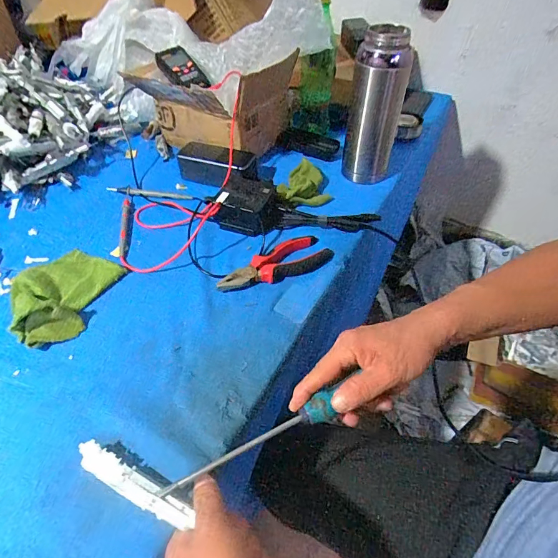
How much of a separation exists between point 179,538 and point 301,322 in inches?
9.57

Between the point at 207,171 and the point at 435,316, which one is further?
the point at 207,171

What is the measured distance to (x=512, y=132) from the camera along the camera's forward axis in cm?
87.6

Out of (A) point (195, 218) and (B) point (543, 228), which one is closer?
(A) point (195, 218)

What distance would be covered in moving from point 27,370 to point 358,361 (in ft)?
1.174

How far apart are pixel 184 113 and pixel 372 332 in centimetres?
50.9

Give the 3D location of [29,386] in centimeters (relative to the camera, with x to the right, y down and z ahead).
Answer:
(-26.6, 11.5, 39.9)

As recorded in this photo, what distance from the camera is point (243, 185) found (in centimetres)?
54.9

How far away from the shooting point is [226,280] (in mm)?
477

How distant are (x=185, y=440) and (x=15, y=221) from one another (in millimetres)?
474

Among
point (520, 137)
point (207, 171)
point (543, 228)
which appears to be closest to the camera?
point (207, 171)

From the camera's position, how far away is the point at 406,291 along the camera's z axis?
3.581 feet

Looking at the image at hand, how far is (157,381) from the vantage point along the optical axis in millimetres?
409

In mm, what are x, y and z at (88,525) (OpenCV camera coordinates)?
(-163, 211, 321)

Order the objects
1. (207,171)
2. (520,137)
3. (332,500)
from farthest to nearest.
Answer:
(520,137) → (207,171) → (332,500)

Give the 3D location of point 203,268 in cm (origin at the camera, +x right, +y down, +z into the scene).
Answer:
(-10.4, -1.5, 51.2)

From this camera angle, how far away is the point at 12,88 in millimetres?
679

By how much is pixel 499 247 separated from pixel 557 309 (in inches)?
29.49

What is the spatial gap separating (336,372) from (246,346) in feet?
0.428

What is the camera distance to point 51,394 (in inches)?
15.47

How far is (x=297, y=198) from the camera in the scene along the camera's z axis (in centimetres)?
58.5

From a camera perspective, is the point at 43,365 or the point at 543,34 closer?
the point at 43,365

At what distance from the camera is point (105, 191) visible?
632 mm
